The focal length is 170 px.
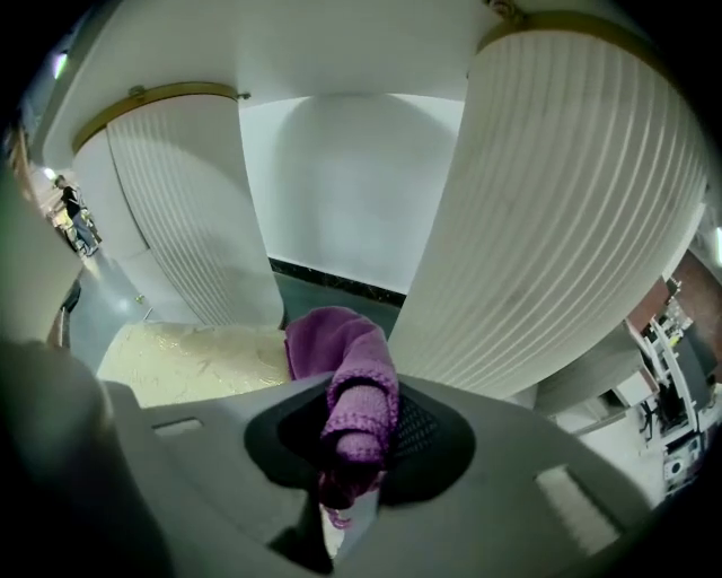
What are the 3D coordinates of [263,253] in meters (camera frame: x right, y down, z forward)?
(-0.306, -0.108, 0.489)

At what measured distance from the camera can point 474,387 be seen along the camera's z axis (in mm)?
186

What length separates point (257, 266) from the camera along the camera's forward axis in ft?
1.479

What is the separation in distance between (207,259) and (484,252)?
1.491 feet

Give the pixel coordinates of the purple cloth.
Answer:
(339,344)

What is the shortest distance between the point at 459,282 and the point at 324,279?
0.690 m

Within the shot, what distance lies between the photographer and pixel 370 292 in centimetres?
76.6

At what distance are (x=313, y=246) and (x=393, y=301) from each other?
0.428m

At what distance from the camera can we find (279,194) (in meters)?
0.567

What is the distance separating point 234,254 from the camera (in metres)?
0.341

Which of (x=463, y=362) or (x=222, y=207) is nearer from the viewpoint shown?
(x=463, y=362)

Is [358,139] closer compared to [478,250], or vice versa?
[478,250]

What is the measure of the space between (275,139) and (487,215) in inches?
26.05

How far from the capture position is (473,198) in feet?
0.413

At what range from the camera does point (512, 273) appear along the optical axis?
104mm

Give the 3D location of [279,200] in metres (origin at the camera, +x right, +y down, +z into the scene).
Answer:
(-0.317, -0.339, 0.583)

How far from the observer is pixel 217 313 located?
0.351m

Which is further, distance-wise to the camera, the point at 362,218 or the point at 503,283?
the point at 362,218
